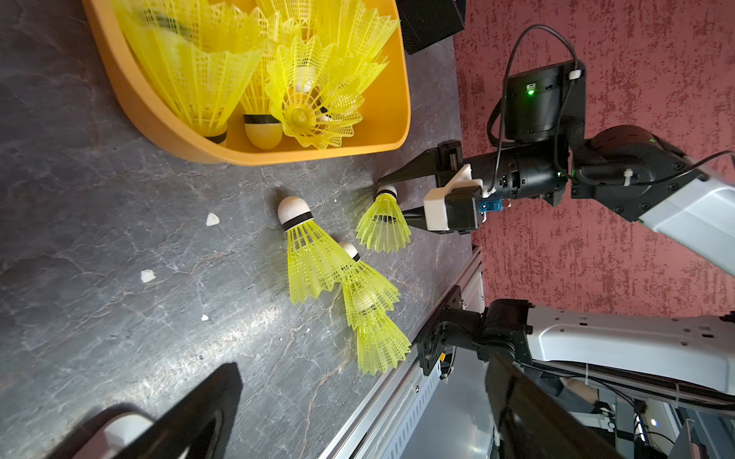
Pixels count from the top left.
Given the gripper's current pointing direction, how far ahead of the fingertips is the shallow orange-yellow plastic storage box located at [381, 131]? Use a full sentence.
To be level with the shallow orange-yellow plastic storage box located at [381, 131], the gripper must still advance 24.3 cm.
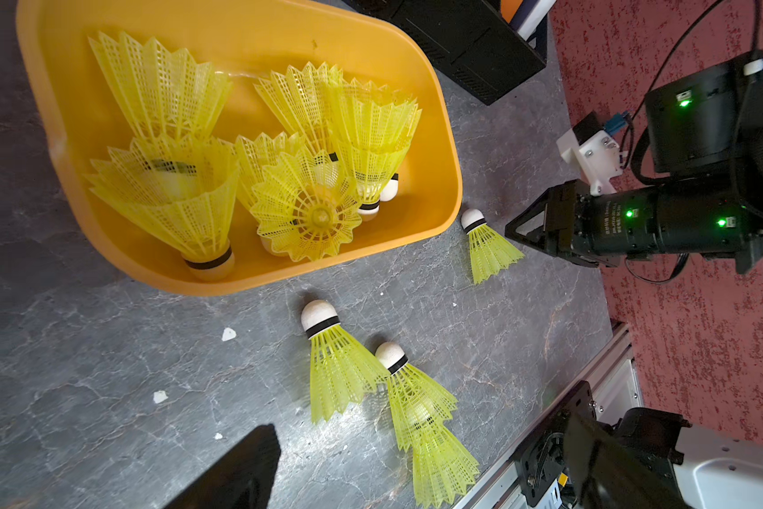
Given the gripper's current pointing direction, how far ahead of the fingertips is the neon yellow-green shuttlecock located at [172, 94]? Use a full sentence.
To be level with the neon yellow-green shuttlecock located at [172, 94], the gripper must still advance 12.8 cm.
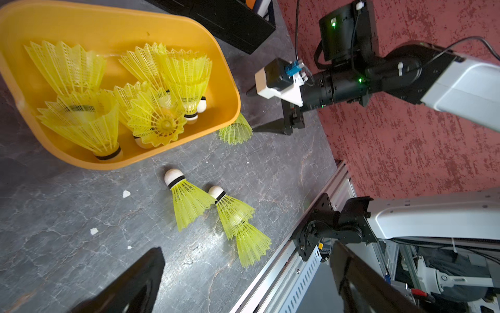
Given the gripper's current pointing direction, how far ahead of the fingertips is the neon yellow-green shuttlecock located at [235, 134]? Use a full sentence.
To be level with the neon yellow-green shuttlecock located at [235, 134], the gripper must still advance 27.8 cm.
